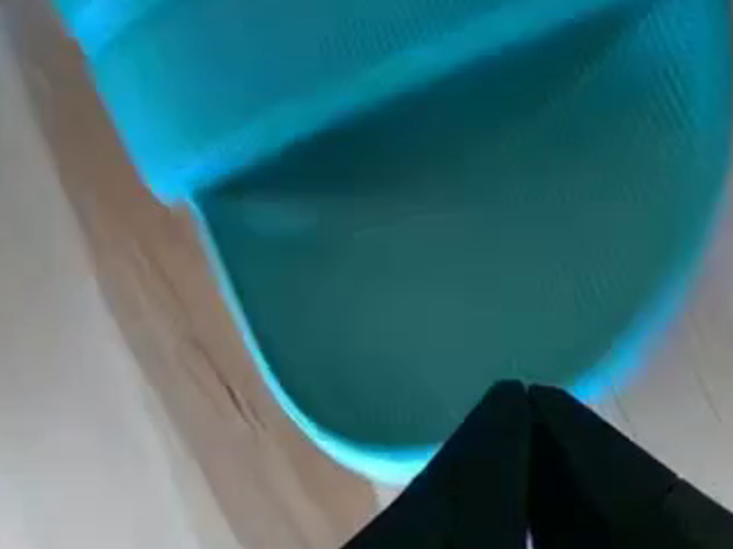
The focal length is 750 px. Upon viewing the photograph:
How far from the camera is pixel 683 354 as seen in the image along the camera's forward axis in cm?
13.6

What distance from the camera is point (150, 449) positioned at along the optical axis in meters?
0.177

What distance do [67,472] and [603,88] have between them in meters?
0.148

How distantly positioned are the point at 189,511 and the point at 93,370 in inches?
1.55

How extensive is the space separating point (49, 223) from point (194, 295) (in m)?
0.041

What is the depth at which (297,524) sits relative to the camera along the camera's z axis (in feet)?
0.540

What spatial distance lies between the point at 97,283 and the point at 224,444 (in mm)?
47

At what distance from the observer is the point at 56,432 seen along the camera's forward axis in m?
0.185

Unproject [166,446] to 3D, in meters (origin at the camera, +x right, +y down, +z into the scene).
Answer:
(-0.045, 0.039, 0.175)

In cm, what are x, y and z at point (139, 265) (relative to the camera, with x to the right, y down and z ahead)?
(-5.0, -0.2, 17.6)

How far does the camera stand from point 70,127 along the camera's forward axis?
18.1cm

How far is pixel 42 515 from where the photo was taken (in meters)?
0.187

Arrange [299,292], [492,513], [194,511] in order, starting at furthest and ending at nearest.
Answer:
[194,511]
[299,292]
[492,513]

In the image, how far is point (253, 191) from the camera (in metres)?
0.152

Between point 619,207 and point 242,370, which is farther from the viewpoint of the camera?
point 242,370

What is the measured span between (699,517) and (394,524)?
0.027m

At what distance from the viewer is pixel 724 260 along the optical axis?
13.4 centimetres

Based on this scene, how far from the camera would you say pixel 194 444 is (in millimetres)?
173

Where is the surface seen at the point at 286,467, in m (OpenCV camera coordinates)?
(-0.017, 0.042, 0.165)

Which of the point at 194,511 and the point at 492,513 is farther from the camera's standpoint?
the point at 194,511

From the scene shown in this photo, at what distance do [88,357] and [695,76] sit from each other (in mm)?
145

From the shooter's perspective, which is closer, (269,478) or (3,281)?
(269,478)

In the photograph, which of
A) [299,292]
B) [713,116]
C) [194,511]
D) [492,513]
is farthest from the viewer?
[194,511]
